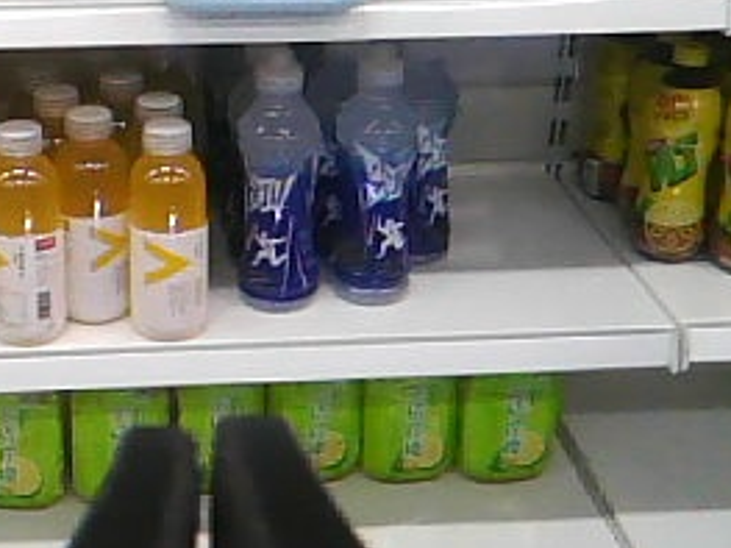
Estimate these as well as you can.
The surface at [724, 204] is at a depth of 50.8 inches.
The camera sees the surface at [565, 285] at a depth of 50.2 inches.
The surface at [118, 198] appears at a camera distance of 43.5 inches.
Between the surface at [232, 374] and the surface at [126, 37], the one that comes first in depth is the surface at [126, 37].
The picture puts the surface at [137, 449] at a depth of 4.6 inches.
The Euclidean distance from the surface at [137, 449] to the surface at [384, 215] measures 42.4 inches.
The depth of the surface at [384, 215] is 46.8 inches.
